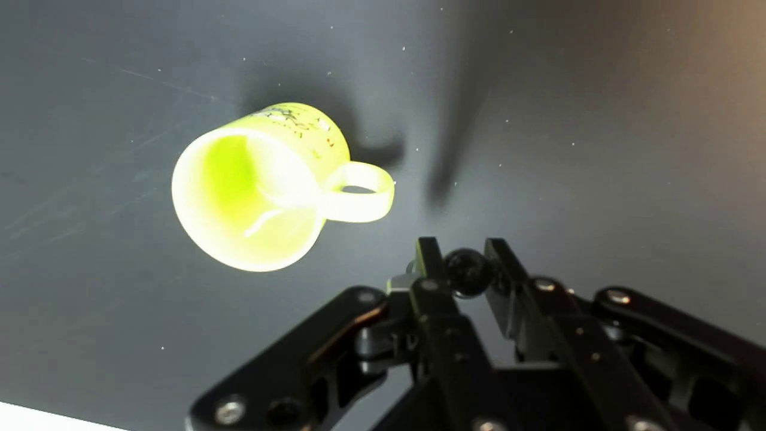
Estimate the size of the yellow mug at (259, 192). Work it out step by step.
Actual size ≈ 12.0 cm
Edge pixels: (186, 230), (347, 147)
Apparent size = √((347 - 186)² + (230 - 147)²) = 181 px
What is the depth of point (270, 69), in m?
0.308
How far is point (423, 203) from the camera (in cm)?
33.6
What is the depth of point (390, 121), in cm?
31.3
